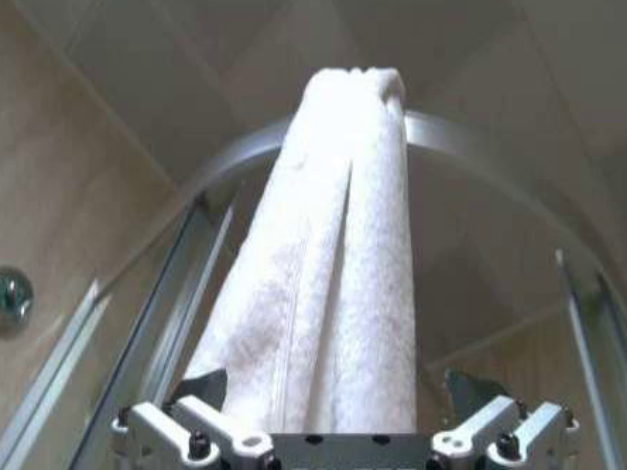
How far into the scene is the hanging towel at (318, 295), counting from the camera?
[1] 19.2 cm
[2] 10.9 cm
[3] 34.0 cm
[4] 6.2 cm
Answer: 3
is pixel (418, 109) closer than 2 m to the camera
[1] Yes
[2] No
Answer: 1
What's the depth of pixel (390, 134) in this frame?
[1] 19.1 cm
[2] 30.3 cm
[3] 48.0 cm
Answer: 3
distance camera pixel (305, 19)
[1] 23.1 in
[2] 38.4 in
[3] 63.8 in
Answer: 2
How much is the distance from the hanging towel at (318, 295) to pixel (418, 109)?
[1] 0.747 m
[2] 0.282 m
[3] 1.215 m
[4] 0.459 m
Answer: 1
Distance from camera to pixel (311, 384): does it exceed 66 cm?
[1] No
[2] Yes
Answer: 1
